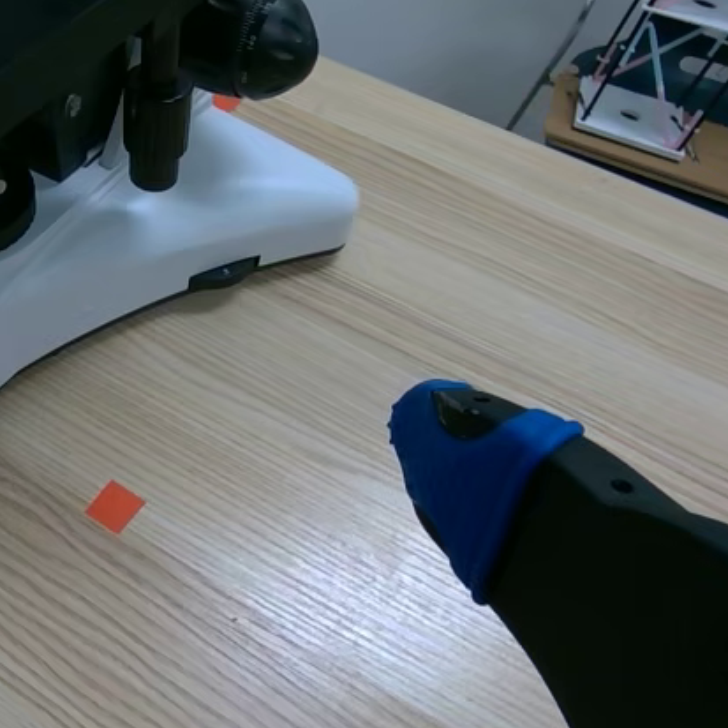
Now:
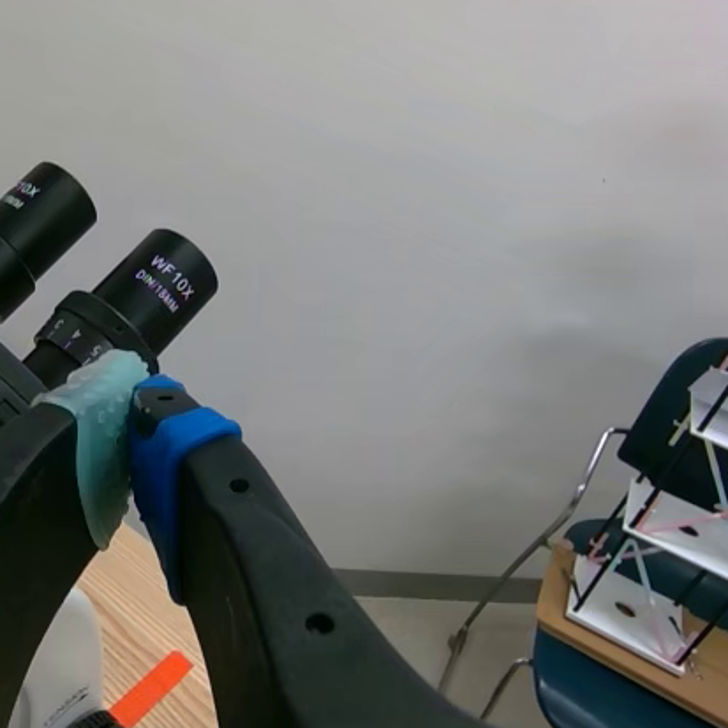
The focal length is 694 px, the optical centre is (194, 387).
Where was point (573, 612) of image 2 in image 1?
[581, 121]
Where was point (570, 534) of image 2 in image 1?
[575, 61]
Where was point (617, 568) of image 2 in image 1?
[619, 81]
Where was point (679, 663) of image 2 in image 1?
[680, 149]
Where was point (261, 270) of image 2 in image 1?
out of view
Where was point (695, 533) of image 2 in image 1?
[712, 6]
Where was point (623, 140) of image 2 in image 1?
out of view
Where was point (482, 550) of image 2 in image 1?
hidden
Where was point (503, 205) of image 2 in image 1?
out of view
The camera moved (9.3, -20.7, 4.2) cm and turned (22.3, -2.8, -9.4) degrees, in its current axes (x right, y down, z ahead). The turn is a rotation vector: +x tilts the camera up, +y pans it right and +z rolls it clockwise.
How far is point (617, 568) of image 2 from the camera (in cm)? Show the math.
In image 1: (619, 81)
Lens distortion: too large to triangulate
Estimated depth ≈ 104.2 cm
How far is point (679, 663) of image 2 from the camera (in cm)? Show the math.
In image 1: (680, 149)
Lens distortion: too large to triangulate
Estimated depth ≈ 90.9 cm
